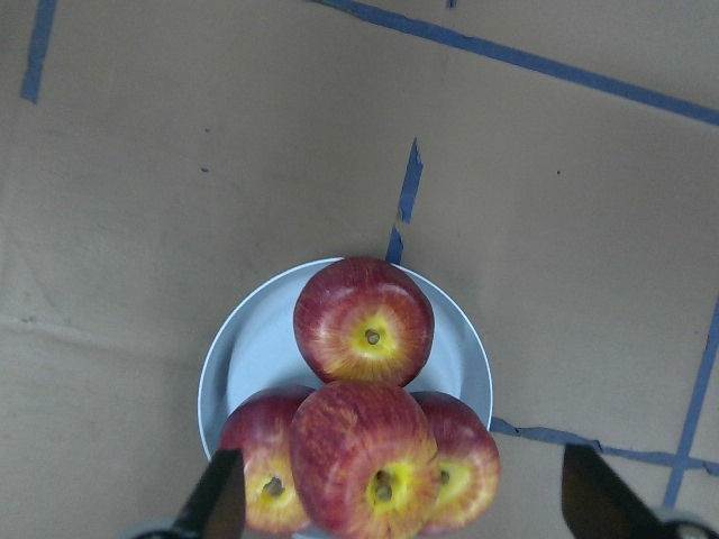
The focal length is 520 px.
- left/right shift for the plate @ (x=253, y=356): 0.082 m to the left.
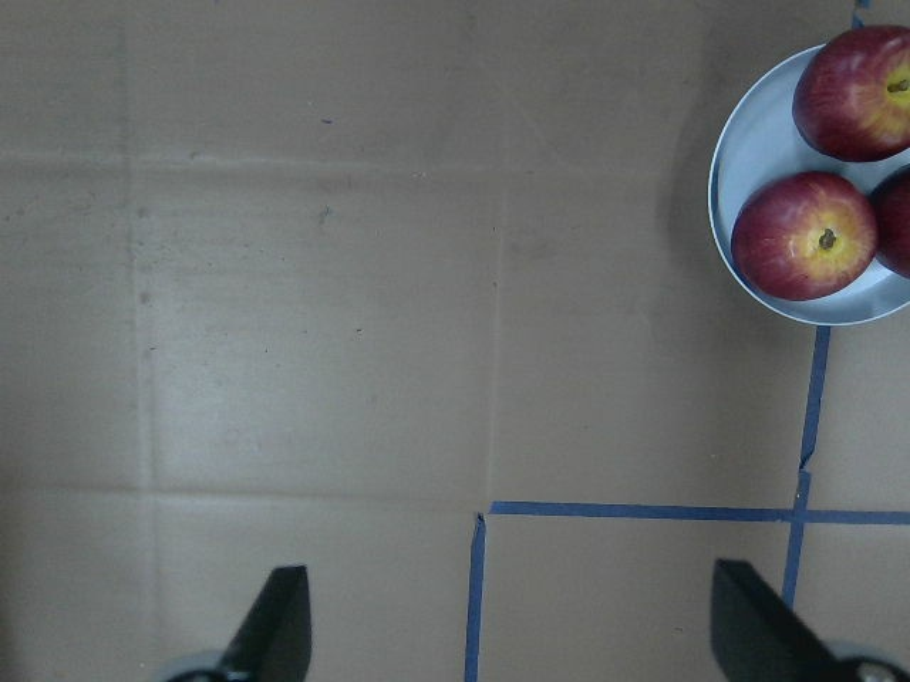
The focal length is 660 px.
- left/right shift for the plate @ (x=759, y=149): 0.190 m to the right.
